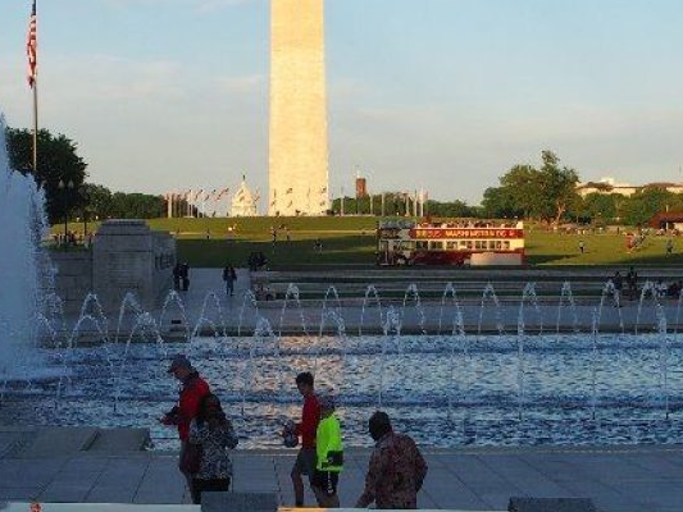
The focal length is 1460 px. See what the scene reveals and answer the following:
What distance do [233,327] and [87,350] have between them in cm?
667

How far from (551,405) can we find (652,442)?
3.71 meters

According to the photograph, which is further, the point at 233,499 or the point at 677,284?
the point at 677,284

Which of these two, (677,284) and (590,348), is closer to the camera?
(590,348)

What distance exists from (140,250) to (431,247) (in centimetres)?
3034

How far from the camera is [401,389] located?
2489 centimetres

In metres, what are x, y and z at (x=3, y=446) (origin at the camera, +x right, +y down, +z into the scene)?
(-4.04, 2.27, 17.33)

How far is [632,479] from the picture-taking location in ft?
49.2

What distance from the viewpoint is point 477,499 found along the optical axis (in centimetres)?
1379

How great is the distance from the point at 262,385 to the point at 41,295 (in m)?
16.9

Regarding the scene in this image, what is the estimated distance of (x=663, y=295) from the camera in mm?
50848

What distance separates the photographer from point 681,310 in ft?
147

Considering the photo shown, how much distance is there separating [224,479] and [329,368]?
1718cm

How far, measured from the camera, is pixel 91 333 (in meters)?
36.5

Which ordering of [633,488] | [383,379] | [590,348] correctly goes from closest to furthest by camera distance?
[633,488], [383,379], [590,348]

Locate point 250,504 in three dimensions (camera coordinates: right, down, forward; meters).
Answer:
(-0.69, 1.89, 11.06)

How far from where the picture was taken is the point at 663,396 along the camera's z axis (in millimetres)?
23923

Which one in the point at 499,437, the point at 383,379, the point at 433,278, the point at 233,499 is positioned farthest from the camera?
the point at 433,278

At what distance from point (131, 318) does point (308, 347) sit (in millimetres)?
8843

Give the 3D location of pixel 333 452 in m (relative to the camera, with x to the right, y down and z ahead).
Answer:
(-0.06, 1.60, 11.84)

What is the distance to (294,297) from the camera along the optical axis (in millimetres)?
48846

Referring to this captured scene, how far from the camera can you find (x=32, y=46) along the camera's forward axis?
2132 inches

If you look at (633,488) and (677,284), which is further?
(677,284)
